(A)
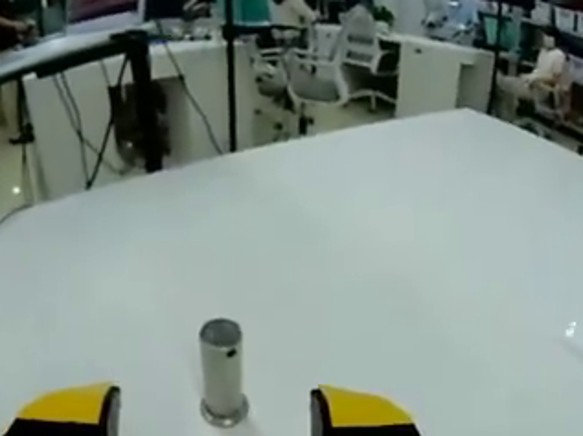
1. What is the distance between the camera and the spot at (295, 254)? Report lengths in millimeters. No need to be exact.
328 millimetres.
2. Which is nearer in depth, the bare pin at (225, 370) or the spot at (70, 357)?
The bare pin at (225, 370).
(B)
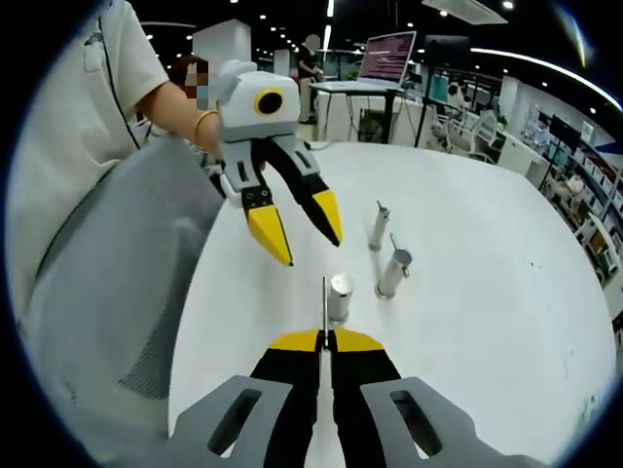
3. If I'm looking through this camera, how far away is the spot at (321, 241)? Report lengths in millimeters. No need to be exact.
278 millimetres.
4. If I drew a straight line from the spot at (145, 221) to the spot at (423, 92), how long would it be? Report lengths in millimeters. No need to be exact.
2037 millimetres.
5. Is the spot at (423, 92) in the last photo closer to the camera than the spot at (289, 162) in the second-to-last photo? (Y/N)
N.
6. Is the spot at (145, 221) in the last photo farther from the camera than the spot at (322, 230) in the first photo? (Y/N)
N.
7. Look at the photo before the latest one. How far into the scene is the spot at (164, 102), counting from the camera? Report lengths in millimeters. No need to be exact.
2041 millimetres.
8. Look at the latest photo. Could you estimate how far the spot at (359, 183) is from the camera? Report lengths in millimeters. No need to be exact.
387 millimetres.
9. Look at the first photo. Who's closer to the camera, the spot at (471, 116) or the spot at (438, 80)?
The spot at (471, 116).
